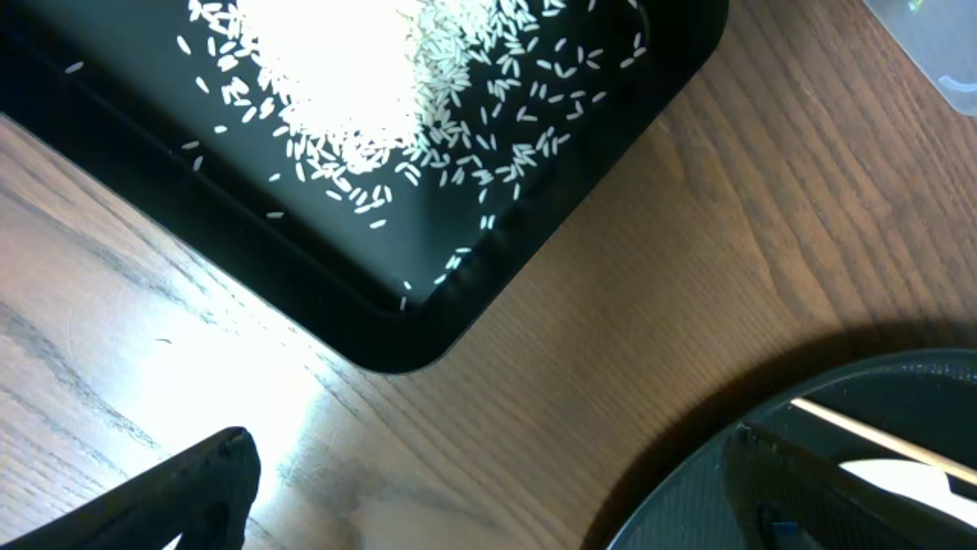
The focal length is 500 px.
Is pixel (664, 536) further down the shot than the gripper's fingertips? Yes
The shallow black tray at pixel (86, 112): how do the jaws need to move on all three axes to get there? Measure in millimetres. 142 millimeters to the left, 48 millimeters up, 109 millimeters forward
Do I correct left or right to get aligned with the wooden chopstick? Right
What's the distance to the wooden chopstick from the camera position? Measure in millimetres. Approx. 262 millimeters
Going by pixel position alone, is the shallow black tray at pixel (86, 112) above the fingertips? Yes
